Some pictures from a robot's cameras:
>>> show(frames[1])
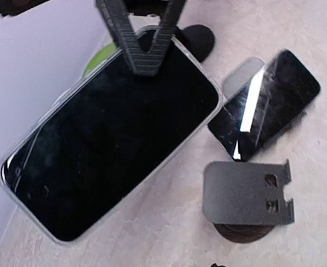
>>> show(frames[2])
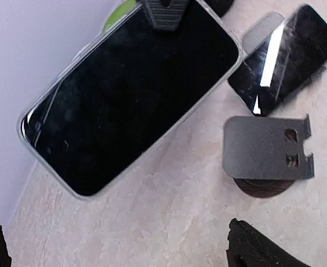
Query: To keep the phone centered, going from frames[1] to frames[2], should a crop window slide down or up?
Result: up
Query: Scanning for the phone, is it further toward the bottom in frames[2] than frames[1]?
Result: no
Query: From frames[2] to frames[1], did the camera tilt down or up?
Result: up
